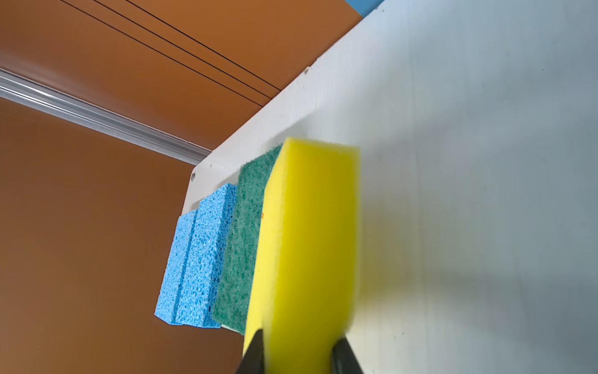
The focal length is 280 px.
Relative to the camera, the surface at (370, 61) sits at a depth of 0.177 m.
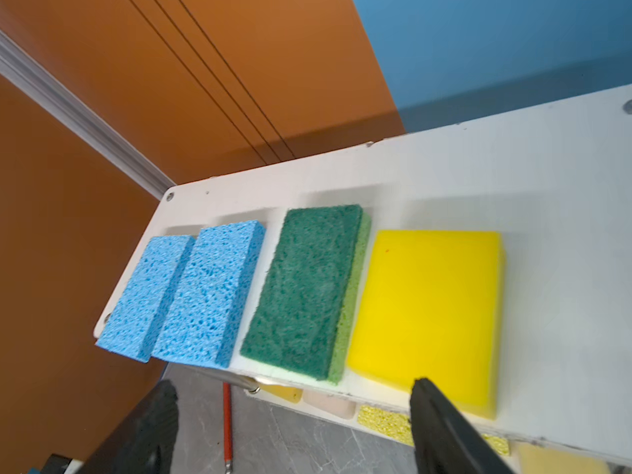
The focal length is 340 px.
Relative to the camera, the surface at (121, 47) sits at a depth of 0.485 m.
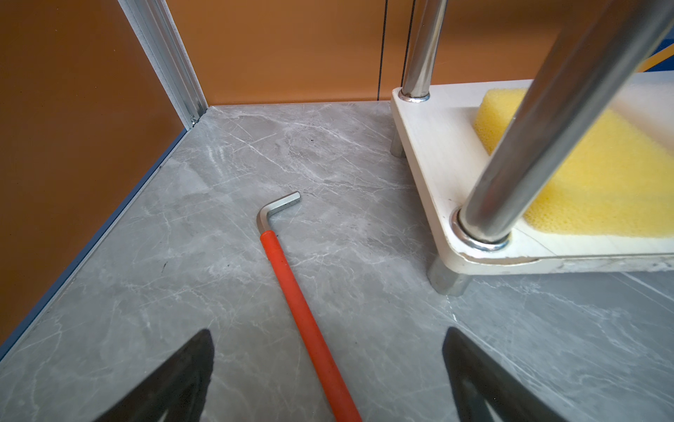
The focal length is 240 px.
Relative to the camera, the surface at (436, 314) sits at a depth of 0.168 m.
